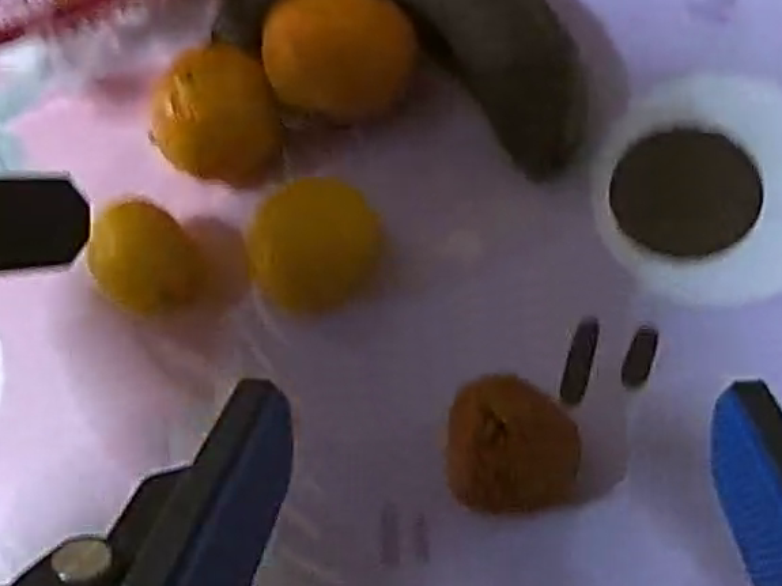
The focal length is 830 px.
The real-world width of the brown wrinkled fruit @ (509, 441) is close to 29 millimeters.
